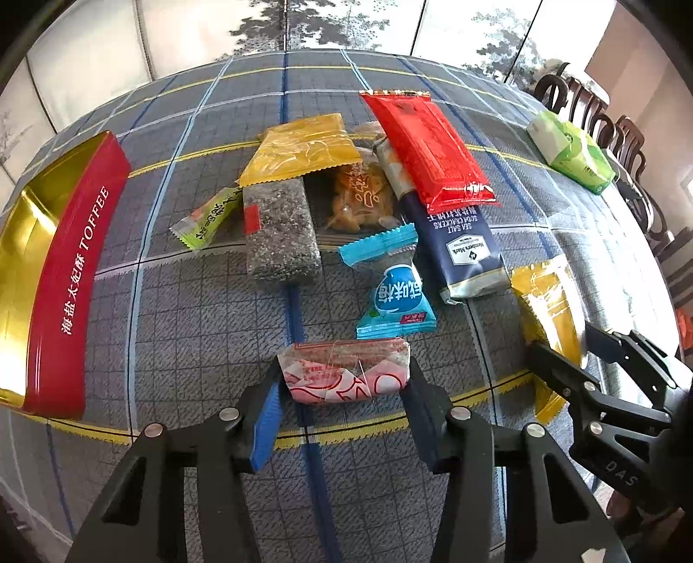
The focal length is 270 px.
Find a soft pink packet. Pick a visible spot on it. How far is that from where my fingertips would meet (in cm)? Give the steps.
Where the fingertips would meet: at (344, 363), depth ≈ 13.1 cm
Soft pink packet: at (344, 374), depth ≈ 9.8 cm
Ahead = object depth − fingertip depth = 9.8 − 13.1 = -3.3 cm
Right of the fingertips ≈ 0.0 cm
Down from the fingertips ≈ -0.5 cm
Straight-line distance = √(ahead² + right² + down²) = √((-3.3)² + 0.0² + (-0.5)²) = 3.3 cm
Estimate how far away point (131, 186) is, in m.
0.165
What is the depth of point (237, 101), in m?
0.225
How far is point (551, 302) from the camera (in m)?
0.127
